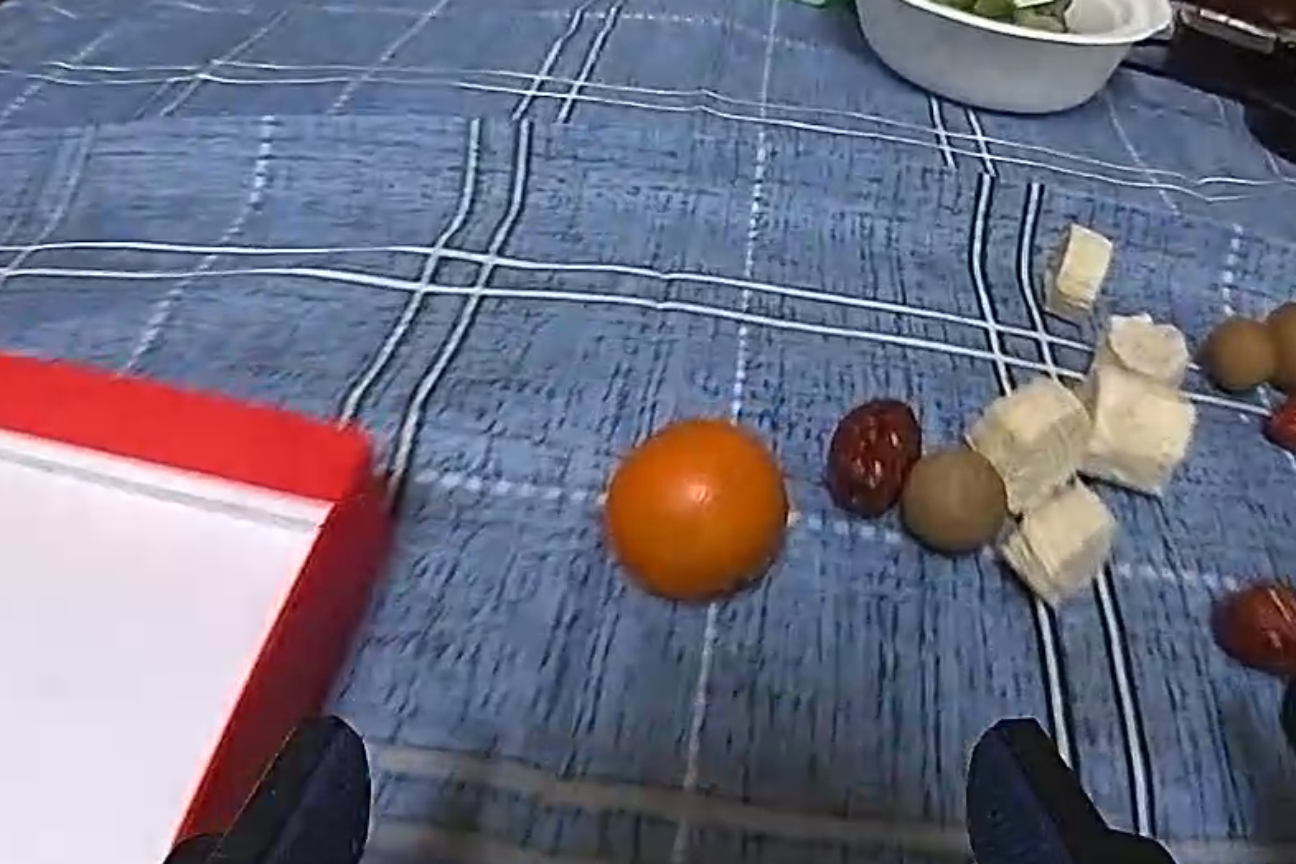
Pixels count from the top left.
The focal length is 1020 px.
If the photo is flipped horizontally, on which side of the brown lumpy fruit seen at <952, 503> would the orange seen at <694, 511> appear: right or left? right
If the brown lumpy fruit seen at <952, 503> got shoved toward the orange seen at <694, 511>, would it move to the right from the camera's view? no
